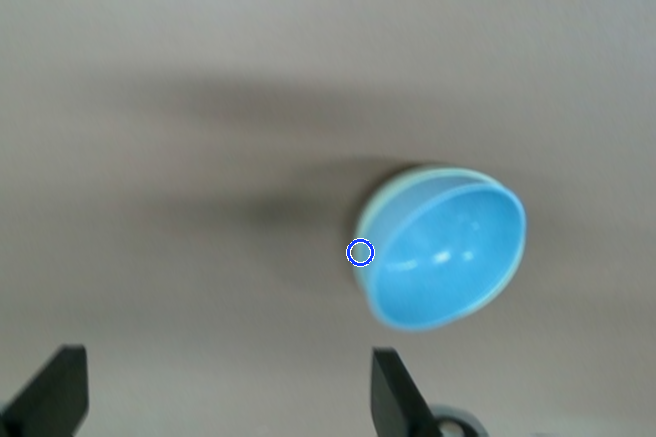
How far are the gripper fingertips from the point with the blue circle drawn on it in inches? 8.9 inches
